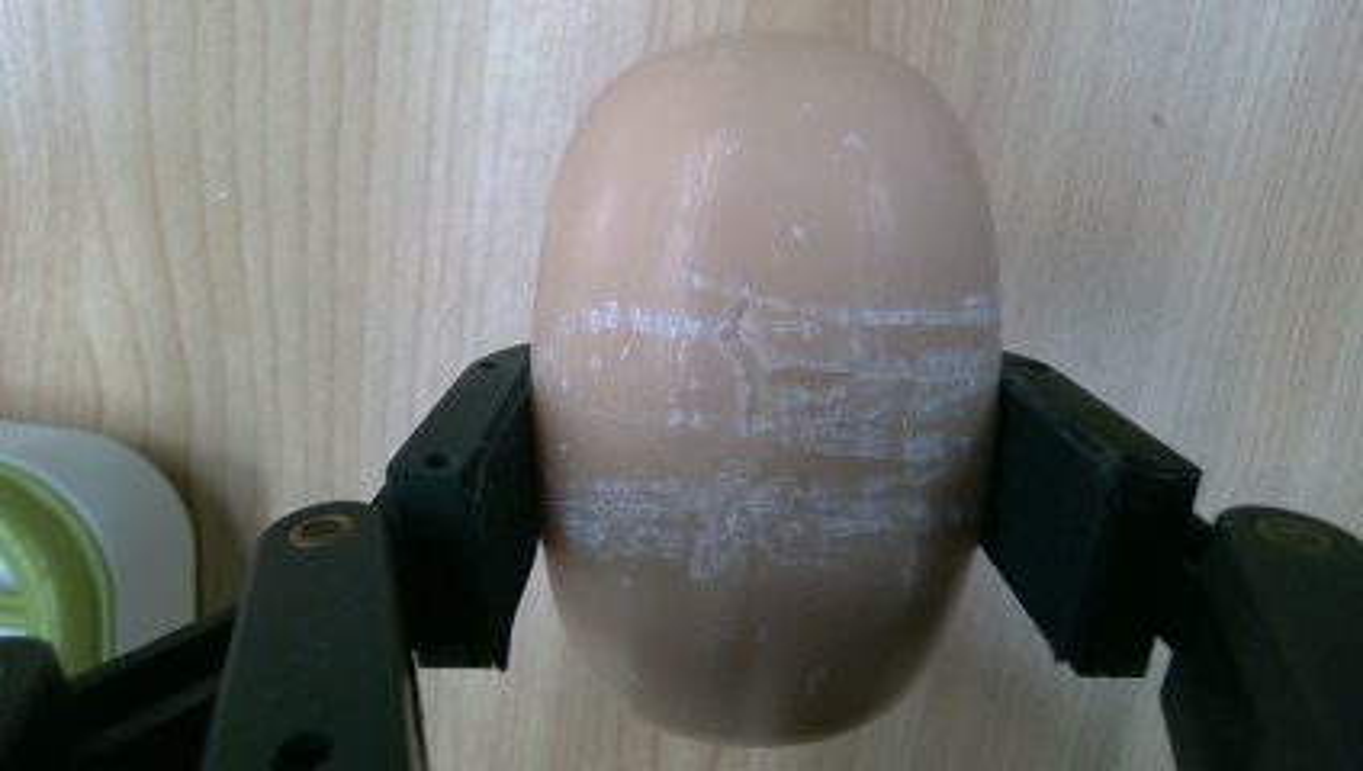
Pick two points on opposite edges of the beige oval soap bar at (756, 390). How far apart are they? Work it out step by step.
Actual size ≈ 5.1 cm
Opposite edges: (535, 390), (994, 390)
Apparent size = 994 - 535 = 459 px
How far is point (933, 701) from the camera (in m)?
0.142
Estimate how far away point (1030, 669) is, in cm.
14.0
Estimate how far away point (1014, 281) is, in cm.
12.6
